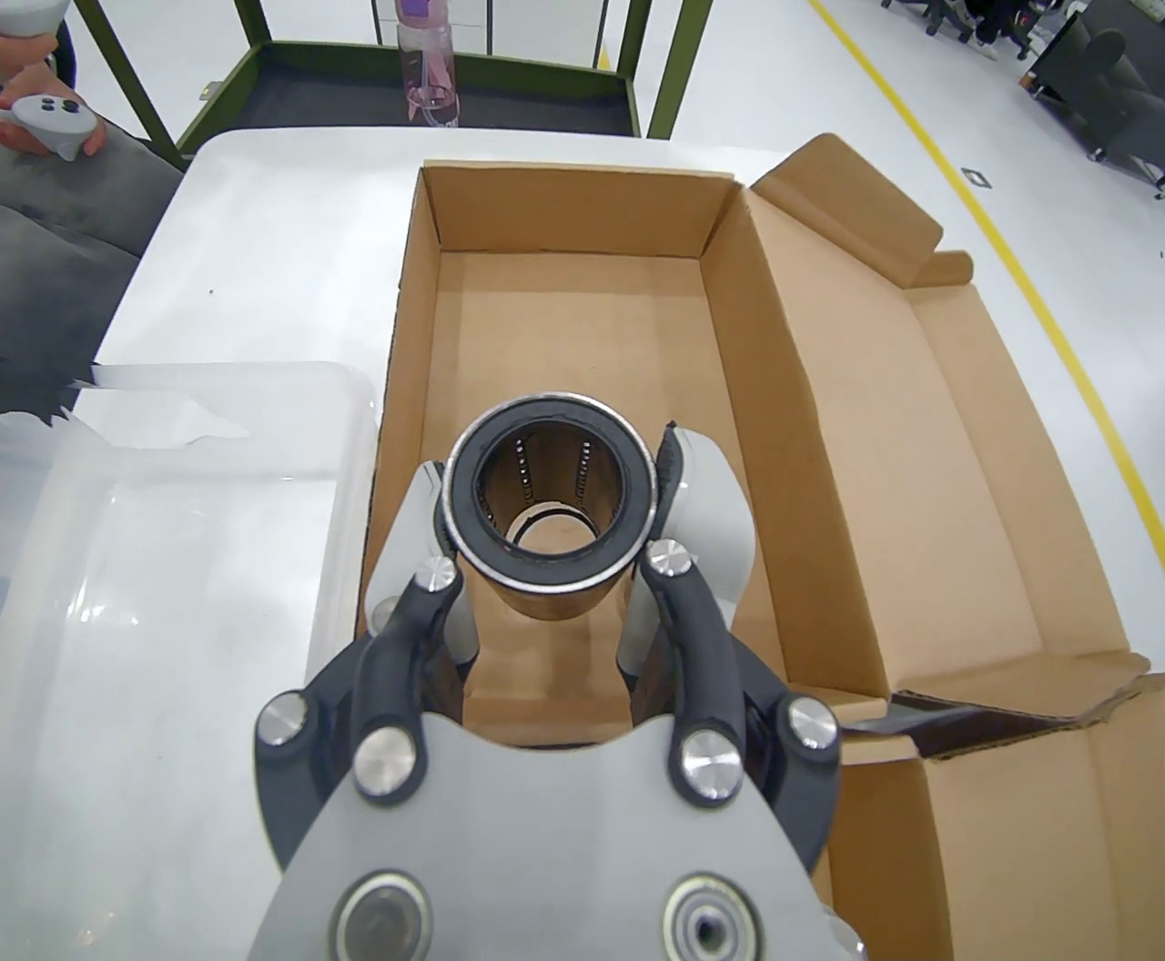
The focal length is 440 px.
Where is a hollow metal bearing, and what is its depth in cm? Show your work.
Location: (552, 407)
Edges: (477, 570), (627, 421)
Span in the image = √((627 - 477)² + (570 - 421)²) = 211 px
True span ≈ 5.2 cm
Distance = focal length · true span / span in the image = 440 · 5.2 / 211 = 10.8 cm
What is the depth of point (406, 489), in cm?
22.9
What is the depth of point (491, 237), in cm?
31.9
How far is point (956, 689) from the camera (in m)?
0.173
